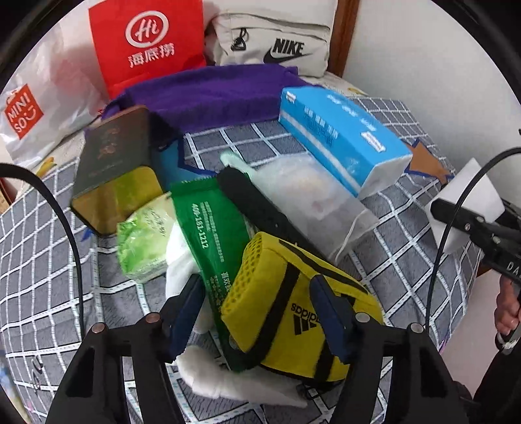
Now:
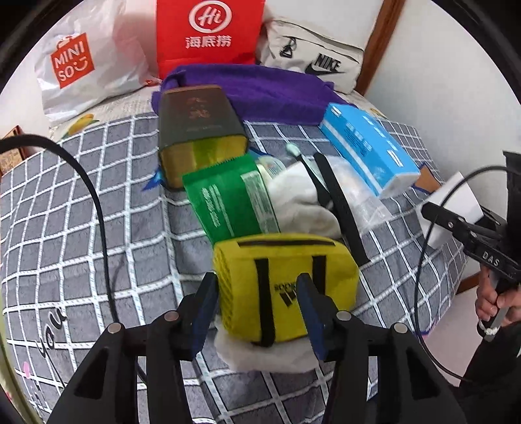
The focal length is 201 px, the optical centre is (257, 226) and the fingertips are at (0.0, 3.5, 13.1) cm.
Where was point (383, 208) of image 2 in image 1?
[365, 213]
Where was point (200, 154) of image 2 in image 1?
[120, 194]
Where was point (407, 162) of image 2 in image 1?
[390, 144]
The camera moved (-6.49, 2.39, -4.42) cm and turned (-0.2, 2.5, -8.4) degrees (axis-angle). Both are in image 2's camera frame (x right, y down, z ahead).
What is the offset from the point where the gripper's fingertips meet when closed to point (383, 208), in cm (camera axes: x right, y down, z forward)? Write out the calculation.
Same point in image 1: (365, 213)
Lens distortion: too large to triangulate
Depth by eye ≈ 21.2 cm
Right of the camera ≈ 15.6 cm
Down from the camera ≈ -2.3 cm
From the fingertips = (right, down, depth) - fingertips = (15.6, -2.3, 21.2) - (0.0, 3.5, 13.1) = (15.6, -5.8, 8.1) cm
Between the fingers? no
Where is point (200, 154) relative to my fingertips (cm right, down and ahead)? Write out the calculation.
Same point in image 1: (120, 194)
Lens distortion: too large to triangulate
Depth by eye ≈ 15.9 cm
Right of the camera ≈ -4.9 cm
Down from the camera ≈ -6.2 cm
From the fingertips = (right, down, depth) - fingertips = (-4.9, -6.2, 15.9) - (0.0, 3.5, 13.1) = (-4.9, -9.7, 2.8) cm
Between the fingers? no
